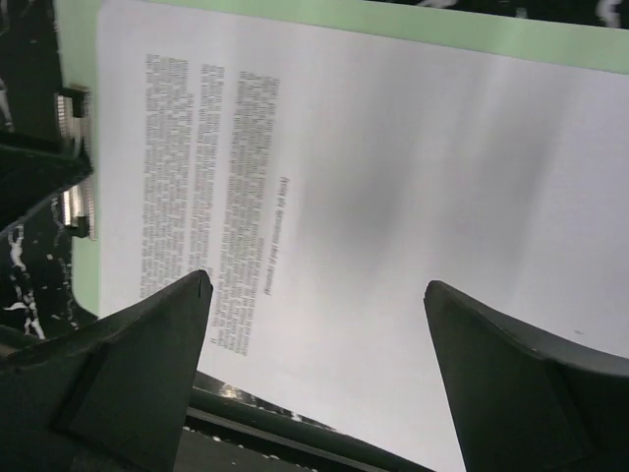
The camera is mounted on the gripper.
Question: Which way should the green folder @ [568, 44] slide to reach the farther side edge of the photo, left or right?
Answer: left

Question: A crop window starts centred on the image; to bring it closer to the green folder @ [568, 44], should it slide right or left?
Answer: right

